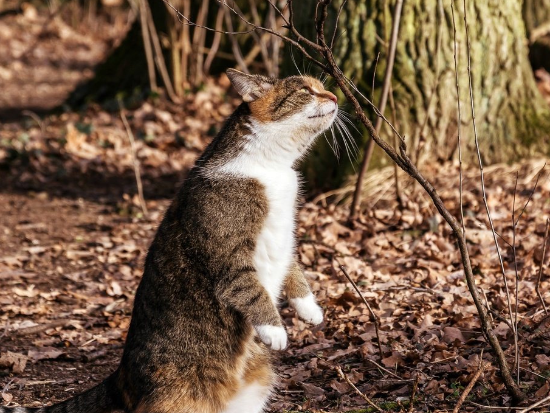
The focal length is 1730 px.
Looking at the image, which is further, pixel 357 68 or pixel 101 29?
pixel 101 29

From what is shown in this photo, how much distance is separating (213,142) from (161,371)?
1.42m

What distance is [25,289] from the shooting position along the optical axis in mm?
12353

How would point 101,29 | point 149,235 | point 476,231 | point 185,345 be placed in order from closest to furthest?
point 185,345 → point 476,231 → point 149,235 → point 101,29

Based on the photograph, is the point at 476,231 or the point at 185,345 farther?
the point at 476,231

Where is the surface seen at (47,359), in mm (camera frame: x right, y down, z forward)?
(-1362, 915, 10290)

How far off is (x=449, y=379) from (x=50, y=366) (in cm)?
281

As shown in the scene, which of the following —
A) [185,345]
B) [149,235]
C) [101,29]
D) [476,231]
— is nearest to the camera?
[185,345]

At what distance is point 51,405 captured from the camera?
7.69 m

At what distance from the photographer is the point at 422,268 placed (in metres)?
11.5

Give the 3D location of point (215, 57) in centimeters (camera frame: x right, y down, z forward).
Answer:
(-72, -179, 2079)

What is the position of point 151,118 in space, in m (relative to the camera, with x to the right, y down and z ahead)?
(-1.38, -0.98, 19.31)

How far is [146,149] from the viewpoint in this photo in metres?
17.9

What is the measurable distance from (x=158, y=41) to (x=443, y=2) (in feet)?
27.7

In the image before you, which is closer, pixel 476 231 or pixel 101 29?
pixel 476 231

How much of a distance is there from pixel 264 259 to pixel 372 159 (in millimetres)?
5966

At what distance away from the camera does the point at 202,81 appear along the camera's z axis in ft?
66.5

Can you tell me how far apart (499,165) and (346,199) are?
1268 millimetres

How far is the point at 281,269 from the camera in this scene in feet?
26.0

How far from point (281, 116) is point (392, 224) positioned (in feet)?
16.0

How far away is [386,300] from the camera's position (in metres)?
10.6

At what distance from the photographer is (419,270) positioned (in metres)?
11.4

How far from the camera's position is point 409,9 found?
42.6 ft
